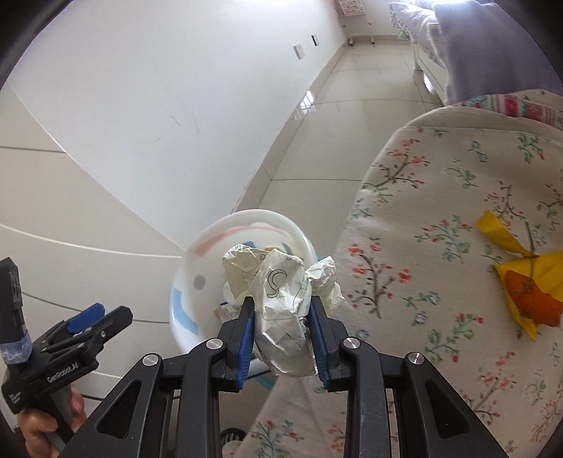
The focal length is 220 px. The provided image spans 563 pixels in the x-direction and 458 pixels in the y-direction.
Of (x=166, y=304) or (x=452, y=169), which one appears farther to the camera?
(x=166, y=304)

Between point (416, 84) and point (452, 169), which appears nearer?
point (452, 169)

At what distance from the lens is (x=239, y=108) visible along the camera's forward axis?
57.3 centimetres

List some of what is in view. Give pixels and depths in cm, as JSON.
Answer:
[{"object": "white trash bin", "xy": [190, 268], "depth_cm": 27.2}]

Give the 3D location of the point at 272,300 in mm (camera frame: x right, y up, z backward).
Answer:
(-5, -26, -105)

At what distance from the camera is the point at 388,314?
13.8 cm

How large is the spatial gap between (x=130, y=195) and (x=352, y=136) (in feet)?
2.513

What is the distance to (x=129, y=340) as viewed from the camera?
270mm

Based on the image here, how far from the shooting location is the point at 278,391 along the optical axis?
0.140m

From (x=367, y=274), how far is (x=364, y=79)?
1.406 meters

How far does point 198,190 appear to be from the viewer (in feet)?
1.681

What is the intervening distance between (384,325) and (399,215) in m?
0.093

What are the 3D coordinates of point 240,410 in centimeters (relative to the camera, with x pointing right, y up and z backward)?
(-10.6, -40.3, -42.0)

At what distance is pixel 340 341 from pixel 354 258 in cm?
9.9

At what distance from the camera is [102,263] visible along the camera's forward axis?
0.236 metres

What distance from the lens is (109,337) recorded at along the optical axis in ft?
0.408

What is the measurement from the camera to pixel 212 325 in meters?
0.289

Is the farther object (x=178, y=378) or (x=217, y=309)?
(x=217, y=309)
